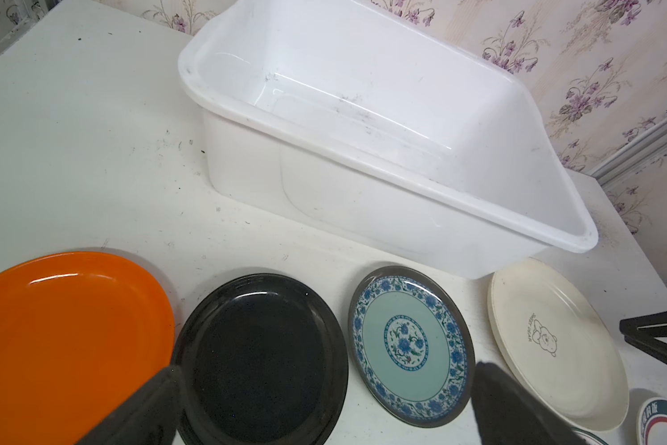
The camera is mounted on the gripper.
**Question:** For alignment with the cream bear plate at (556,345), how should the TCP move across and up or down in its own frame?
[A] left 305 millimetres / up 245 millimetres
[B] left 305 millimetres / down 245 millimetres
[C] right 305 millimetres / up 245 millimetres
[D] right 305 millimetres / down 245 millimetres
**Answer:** D

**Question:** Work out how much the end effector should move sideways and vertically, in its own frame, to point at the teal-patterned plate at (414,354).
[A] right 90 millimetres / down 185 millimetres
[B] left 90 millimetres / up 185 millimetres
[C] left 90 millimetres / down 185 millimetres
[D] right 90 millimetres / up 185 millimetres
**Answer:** A

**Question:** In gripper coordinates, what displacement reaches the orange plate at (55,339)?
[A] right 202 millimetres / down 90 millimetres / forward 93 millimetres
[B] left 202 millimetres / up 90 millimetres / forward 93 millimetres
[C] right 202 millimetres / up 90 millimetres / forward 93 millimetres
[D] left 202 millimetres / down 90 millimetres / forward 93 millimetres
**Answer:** D

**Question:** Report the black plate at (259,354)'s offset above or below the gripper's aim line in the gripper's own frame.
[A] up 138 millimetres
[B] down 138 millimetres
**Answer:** B

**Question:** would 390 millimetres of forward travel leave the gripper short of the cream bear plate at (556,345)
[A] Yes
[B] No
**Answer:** B

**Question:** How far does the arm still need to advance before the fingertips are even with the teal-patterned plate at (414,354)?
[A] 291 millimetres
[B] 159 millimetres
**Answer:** B

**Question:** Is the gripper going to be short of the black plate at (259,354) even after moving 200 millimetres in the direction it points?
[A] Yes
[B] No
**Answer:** B

